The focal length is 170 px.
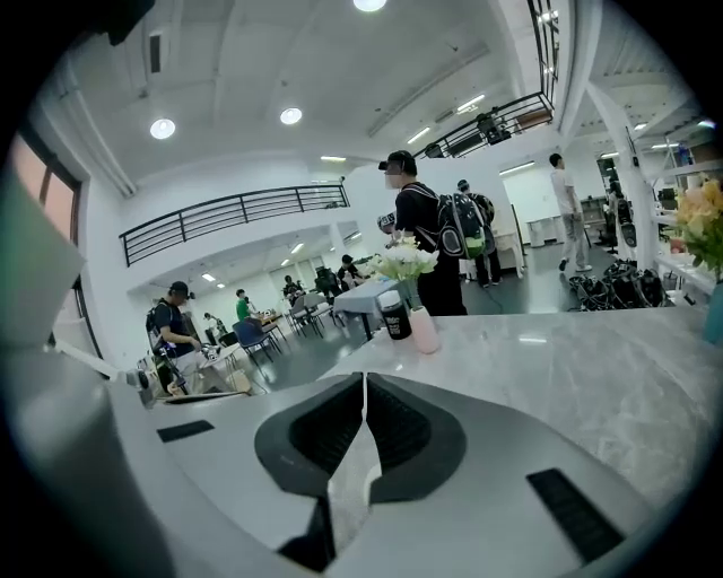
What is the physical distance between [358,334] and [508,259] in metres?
2.790

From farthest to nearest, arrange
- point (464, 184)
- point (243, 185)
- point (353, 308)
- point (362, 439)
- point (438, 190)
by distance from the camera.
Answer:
point (243, 185), point (438, 190), point (464, 184), point (353, 308), point (362, 439)

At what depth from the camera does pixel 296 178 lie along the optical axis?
4.228 m

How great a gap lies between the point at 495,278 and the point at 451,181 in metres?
2.006

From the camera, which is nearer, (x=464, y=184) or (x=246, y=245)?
(x=464, y=184)

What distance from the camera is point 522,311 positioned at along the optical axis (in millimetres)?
1464

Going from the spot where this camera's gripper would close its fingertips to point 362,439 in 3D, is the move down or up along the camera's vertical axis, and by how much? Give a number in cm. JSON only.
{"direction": "down", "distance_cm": 21.2}

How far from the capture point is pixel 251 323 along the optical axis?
269.6cm

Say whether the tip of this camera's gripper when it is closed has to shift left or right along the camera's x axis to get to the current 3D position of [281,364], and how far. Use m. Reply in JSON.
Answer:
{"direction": "left", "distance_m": 1.310}

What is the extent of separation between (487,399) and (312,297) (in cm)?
314.2

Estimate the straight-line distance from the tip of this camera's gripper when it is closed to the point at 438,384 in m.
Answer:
0.300

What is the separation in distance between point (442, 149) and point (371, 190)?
2603mm

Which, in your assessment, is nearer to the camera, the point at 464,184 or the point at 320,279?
the point at 464,184

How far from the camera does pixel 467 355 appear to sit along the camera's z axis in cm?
36.3

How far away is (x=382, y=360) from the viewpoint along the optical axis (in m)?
0.477

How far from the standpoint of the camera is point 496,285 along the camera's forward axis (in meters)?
2.337

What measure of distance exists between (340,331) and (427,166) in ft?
12.154

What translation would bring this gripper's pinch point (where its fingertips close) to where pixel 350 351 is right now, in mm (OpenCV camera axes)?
(-186, 720, 2032)

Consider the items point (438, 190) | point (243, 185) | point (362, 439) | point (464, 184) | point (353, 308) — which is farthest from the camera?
point (243, 185)

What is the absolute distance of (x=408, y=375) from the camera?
380 mm

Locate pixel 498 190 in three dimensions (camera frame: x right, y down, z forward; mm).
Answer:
(2331, -1790, 2270)

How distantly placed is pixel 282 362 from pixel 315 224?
3.498 meters

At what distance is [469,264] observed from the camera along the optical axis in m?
2.916

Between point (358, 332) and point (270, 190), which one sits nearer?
point (358, 332)

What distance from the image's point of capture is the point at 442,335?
48.4cm

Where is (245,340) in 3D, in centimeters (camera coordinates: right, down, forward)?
(-200.1, 80.6, 245.0)

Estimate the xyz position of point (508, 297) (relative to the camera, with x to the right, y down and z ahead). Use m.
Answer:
(1.871, 0.069, 1.844)
